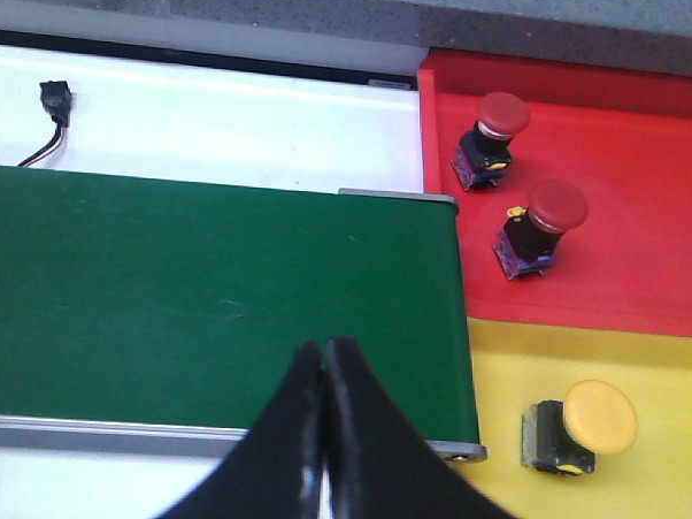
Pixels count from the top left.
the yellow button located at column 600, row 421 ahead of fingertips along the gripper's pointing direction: 13.9 centimetres
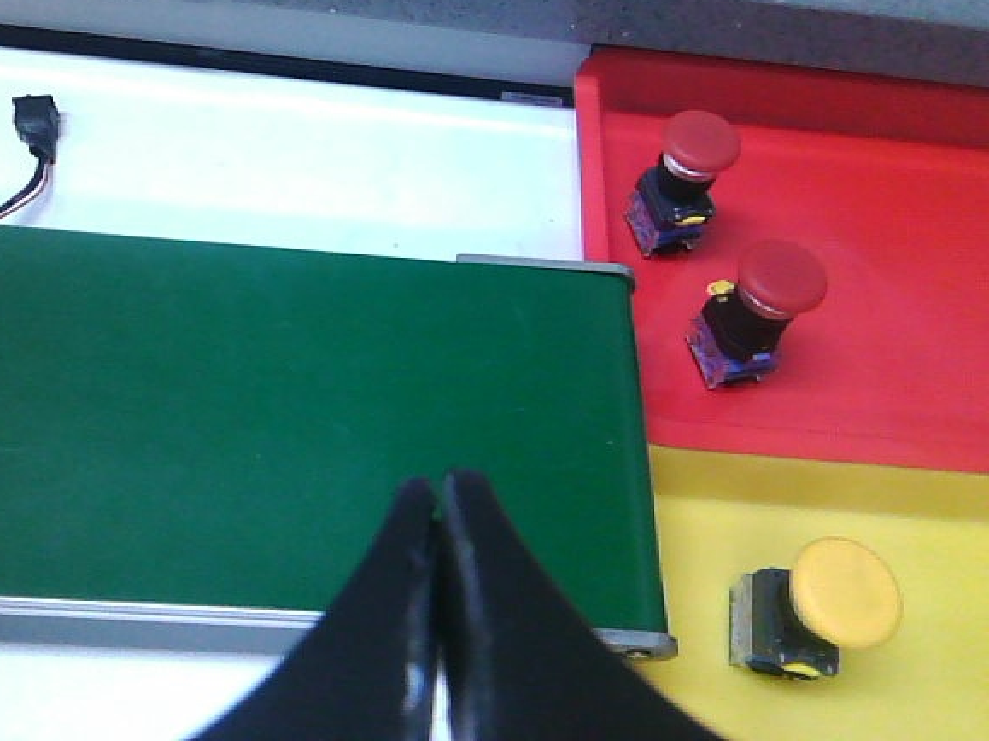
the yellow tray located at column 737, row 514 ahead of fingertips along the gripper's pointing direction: 22.6 centimetres
